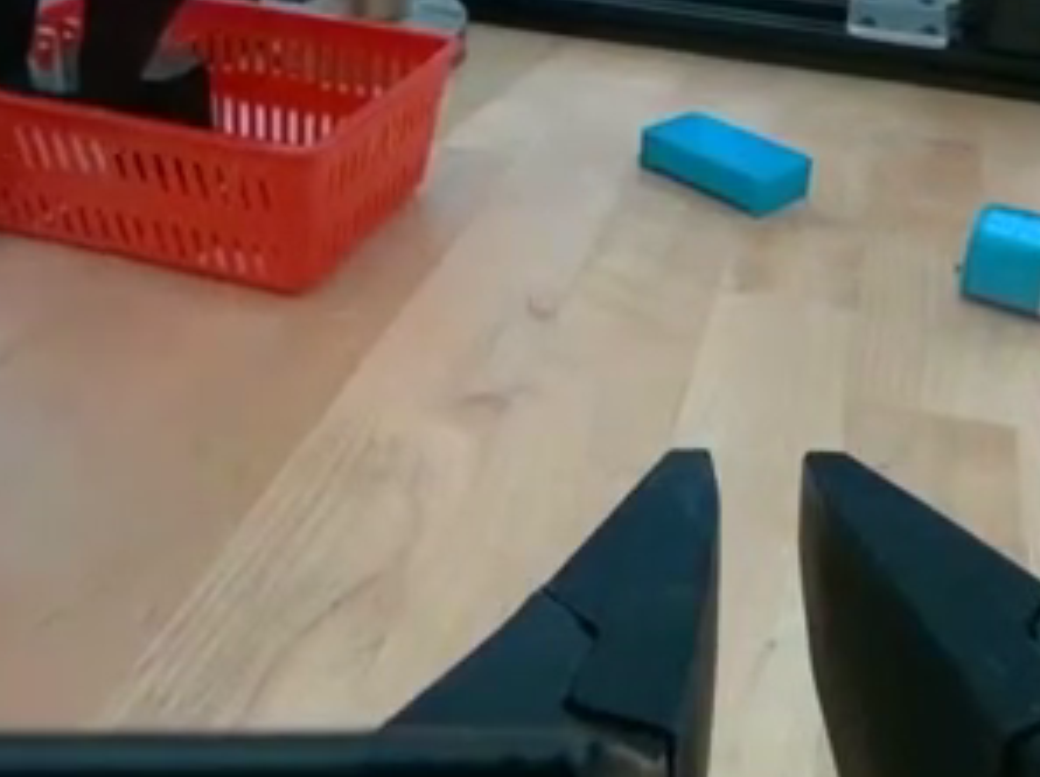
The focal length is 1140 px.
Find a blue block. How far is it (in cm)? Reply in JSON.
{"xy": [712, 155], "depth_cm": 43.4}
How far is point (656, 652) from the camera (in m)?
0.067
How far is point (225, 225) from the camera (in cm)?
34.5
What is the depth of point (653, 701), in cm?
6.2
